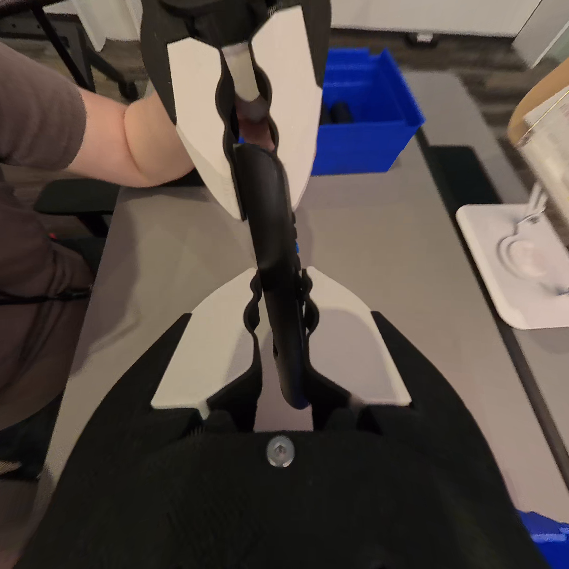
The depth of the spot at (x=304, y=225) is 15.9 in.
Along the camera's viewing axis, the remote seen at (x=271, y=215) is 4.2 in out.
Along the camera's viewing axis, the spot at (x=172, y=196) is 16.2 in out.
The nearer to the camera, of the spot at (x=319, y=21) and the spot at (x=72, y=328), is the spot at (x=319, y=21).
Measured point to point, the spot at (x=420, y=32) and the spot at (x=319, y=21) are 128.0 in apart.
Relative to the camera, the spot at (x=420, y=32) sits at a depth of 86.0 in.
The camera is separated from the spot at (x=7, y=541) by 12.0 in.
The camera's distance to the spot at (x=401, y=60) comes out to 80.6 in.
